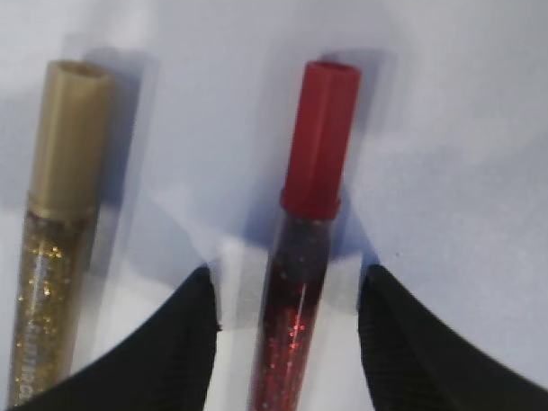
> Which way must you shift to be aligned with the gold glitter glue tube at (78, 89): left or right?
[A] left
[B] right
[A]
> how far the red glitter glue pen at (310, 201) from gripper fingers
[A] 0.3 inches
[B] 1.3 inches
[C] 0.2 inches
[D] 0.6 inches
[B]
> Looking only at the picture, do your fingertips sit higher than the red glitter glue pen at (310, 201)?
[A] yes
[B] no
[B]
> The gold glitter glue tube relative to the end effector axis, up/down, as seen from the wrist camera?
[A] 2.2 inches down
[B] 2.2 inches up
[B]
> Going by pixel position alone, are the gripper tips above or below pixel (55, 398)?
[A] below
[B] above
[B]
